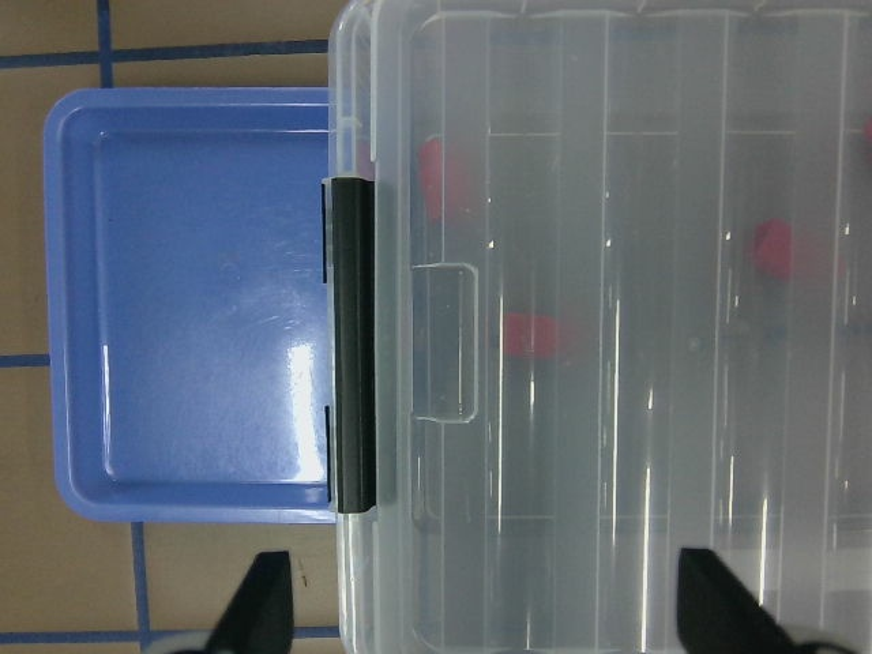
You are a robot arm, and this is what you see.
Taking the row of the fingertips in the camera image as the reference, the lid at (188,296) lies above it.
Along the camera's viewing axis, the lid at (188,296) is 0.510 m out.
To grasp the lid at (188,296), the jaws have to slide left.
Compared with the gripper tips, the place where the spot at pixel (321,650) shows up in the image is lower.
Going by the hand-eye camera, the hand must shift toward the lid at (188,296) up.
